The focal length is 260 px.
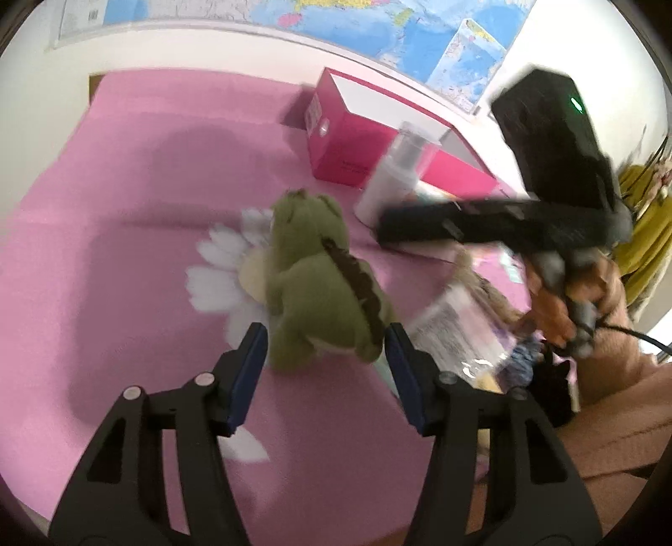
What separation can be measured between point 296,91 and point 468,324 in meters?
0.409

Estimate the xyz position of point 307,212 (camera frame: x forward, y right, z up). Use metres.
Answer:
(0.152, -0.011, 0.031)

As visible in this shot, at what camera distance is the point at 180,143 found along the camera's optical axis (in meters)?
0.250

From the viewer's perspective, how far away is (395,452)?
0.134 metres

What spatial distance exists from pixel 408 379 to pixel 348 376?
3.52 inches

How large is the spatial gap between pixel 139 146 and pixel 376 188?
0.911 feet

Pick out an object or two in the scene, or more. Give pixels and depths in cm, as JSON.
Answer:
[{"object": "pink box", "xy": [349, 143], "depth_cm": 25.8}, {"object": "white lotion bottle", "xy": [391, 185], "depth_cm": 23.4}, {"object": "plastic packet", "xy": [454, 332], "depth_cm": 16.9}, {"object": "green plush dinosaur", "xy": [319, 286], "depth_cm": 12.7}]

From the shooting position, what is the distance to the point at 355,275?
13.0 centimetres

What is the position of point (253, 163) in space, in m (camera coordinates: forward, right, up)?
(0.270, -0.082, 0.114)

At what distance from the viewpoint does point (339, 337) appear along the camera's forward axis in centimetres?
12.1

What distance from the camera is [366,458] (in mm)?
127

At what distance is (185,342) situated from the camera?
5.29 inches

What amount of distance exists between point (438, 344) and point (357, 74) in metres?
0.432

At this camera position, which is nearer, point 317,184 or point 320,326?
point 320,326

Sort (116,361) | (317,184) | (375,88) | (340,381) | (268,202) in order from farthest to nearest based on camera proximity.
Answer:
(375,88), (317,184), (268,202), (340,381), (116,361)

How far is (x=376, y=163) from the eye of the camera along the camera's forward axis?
28.1 cm

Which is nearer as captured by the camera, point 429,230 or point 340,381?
point 429,230

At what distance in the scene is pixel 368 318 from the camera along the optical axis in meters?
0.119
